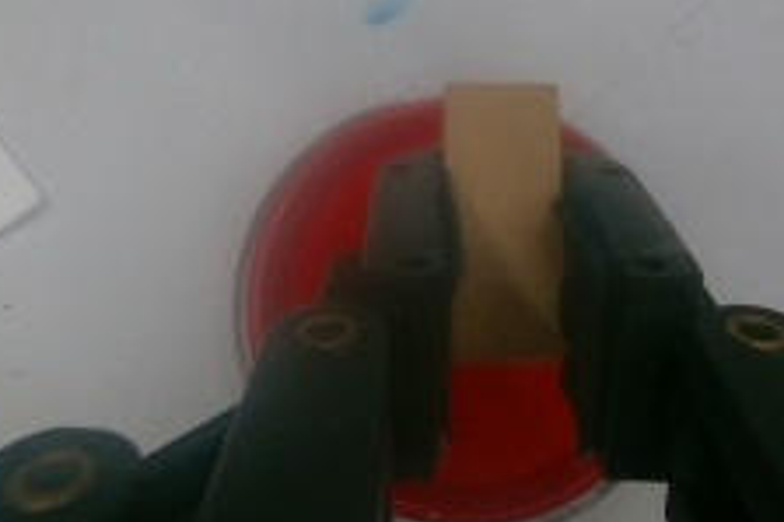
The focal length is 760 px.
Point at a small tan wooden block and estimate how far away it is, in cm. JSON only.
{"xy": [502, 117], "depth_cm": 9.9}
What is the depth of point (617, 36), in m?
0.171
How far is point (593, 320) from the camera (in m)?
0.080
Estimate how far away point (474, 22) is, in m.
0.168
